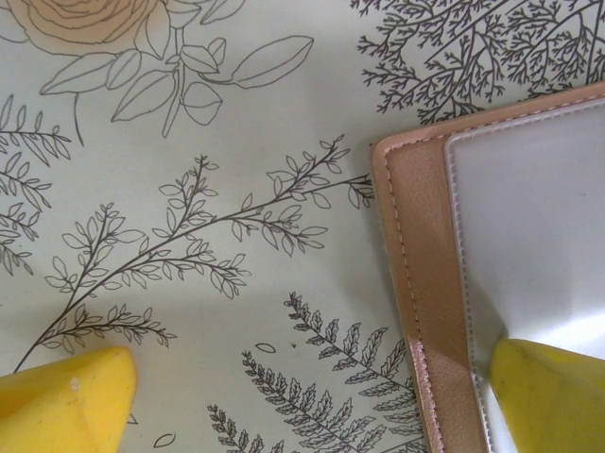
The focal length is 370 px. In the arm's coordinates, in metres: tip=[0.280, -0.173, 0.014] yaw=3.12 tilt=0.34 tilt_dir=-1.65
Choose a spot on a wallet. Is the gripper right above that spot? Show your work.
Wallet: at (490, 195)
Going straight down, the gripper lands at: (312, 358)
Gap right in the image ≈ 0.041 m
Gap up in the image ≈ 0.042 m
Image right, in the arm's axes = (cos(yaw), sin(yaw)) = (cos(3.12), sin(3.12)) = (-1.000, 0.022)
Image up, in the arm's axes = (-sin(yaw), cos(yaw)) = (-0.022, -1.000)
Move = gap right × image right + gap up × image up = 0.041 × (-1.000, 0.022) + 0.042 × (-0.022, -1.000) = (-0.042, -0.041) m
New position = tip + move = (0.280, -0.173) + (-0.042, -0.041) = (0.238, -0.214) m
Length of the move = √((-0.042)² + (-0.041)²) = 0.059 m
Lined up (within 0.02 m)? 0.059 ≥ 0.02, so no
